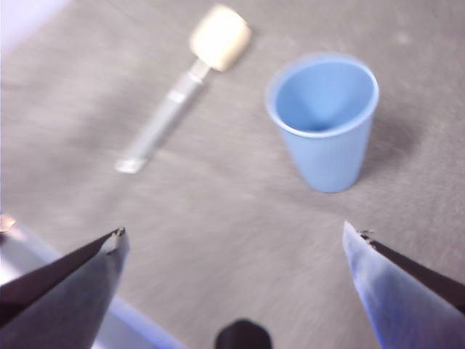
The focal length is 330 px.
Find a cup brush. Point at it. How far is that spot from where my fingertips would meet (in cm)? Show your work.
Where the fingertips would meet: pixel (238, 236), depth: about 13.4 cm
Cup brush: pixel (190, 79), depth: about 47.3 cm
Ahead = object depth - fingertip depth = 47.3 - 13.4 = 33.9 cm
Right of the fingertips: about -6.9 cm
Down from the fingertips: about -16.1 cm
Distance = sqrt(ahead^2 + right^2 + down^2) = sqrt(33.9^2 + (-6.9)^2 + (-16.1)^2) = 38.2 cm
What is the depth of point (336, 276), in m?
0.102
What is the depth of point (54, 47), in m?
0.657
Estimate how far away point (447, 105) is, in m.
0.348
